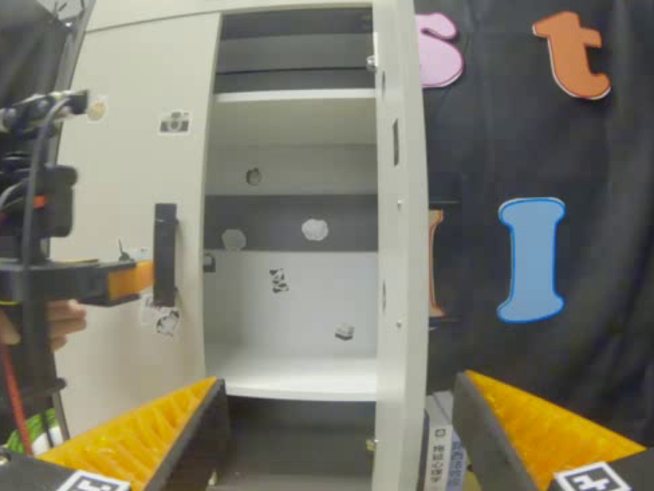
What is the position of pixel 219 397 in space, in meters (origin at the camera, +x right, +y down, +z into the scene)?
(-0.040, 0.065, 0.147)

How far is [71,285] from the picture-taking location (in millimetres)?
280

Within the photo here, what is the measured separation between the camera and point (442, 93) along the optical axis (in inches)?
31.57

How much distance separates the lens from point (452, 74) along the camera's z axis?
794 millimetres

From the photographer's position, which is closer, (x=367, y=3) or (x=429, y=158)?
(x=367, y=3)

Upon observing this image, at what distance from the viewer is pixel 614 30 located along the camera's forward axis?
708 mm

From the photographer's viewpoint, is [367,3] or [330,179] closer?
[367,3]

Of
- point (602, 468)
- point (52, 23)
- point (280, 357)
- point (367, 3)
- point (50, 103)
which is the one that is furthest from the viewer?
point (52, 23)

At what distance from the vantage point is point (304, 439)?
735mm

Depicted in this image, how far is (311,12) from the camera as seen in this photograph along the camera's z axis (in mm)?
518

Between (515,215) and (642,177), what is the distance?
31.4 cm

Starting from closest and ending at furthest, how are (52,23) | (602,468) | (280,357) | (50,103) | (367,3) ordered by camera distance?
(602,468) → (50,103) → (367,3) → (280,357) → (52,23)

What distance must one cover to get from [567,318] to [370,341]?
1.387ft

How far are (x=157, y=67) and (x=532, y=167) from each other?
2.340 ft

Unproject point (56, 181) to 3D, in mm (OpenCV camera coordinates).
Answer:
(-201, -48, 269)

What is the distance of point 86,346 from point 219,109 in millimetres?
423

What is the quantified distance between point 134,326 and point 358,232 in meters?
0.429

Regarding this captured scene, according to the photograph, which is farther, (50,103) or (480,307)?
(480,307)

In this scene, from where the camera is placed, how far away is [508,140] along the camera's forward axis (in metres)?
0.783

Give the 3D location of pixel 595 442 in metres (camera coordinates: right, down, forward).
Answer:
(0.075, 0.066, 0.092)

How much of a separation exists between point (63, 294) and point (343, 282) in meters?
0.553

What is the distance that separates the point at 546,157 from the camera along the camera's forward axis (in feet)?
2.534

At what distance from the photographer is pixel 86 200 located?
1.677ft
